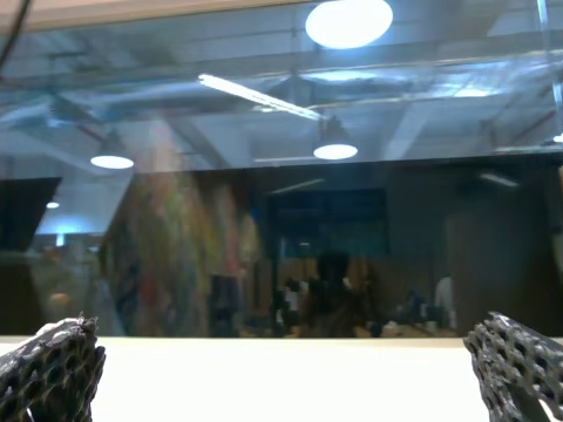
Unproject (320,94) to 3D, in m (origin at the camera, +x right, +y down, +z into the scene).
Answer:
(0.110, -0.327, 1.065)

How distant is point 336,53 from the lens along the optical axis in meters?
1.065

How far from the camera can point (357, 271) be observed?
0.964 meters

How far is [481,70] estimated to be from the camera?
101.7 cm

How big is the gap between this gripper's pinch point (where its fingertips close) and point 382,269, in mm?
906

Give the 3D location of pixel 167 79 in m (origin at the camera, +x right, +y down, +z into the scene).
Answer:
(-0.340, -0.393, 1.123)

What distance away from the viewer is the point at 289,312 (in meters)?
0.965

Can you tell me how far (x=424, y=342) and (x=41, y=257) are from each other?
1.051 meters

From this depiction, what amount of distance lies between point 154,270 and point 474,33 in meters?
1.076

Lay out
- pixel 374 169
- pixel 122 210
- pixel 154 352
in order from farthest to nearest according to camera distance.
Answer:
pixel 122 210
pixel 374 169
pixel 154 352

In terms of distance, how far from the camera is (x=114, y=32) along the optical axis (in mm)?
1106

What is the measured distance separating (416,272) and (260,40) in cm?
77.0

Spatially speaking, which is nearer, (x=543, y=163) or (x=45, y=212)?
(x=543, y=163)

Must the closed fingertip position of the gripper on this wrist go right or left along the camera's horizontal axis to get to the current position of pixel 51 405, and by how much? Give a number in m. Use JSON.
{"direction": "left", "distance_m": 0.049}

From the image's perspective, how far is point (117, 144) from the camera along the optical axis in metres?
1.110

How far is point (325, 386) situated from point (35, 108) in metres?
1.146

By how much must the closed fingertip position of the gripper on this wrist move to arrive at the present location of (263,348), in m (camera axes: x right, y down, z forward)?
(-0.042, 0.291, 0.804)

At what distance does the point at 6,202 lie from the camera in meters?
1.115

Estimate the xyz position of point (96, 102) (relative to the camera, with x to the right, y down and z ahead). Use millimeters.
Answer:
(-557, -327, 1132)

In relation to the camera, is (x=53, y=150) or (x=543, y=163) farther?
(x=53, y=150)

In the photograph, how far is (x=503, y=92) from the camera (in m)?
1.000

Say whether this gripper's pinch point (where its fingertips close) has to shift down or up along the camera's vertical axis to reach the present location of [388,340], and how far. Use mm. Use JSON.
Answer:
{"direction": "down", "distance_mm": 268}

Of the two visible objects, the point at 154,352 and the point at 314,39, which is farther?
the point at 314,39

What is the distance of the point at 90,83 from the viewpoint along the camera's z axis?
1.144 metres

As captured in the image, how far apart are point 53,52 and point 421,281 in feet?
4.037

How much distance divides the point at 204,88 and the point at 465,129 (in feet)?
2.391

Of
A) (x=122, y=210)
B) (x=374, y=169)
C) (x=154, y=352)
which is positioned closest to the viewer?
(x=154, y=352)
